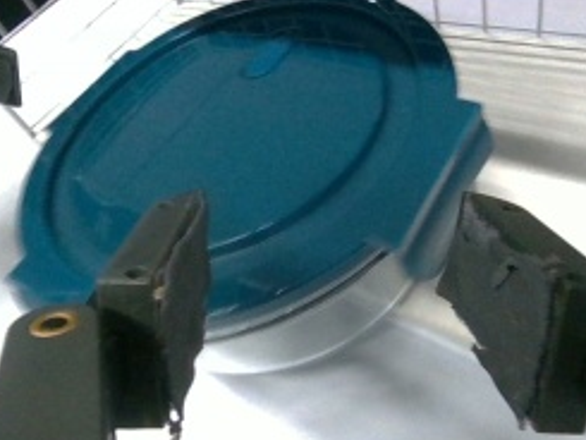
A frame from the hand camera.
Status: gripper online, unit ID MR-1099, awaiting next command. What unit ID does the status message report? The unit ID is MR-1099.
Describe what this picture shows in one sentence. A robot gripper's dark, worn fingers are positioned around a clear round container with a blue lid on a pale surface, with metal wire bars behind it.
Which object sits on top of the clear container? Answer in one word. Lid
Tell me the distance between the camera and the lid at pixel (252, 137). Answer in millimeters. 158
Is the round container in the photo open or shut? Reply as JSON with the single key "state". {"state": "shut"}
